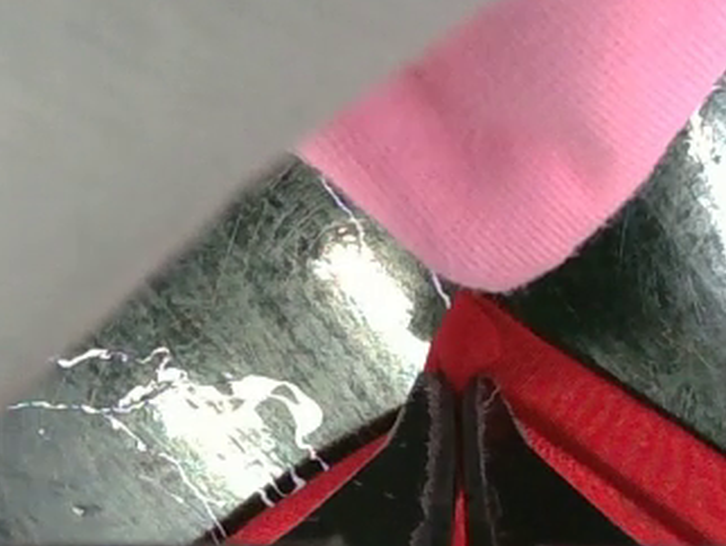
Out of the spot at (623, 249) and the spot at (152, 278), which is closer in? The spot at (623, 249).
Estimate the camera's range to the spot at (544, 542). 7.9 centimetres.
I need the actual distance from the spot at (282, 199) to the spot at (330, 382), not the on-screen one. 3.5 centimetres.
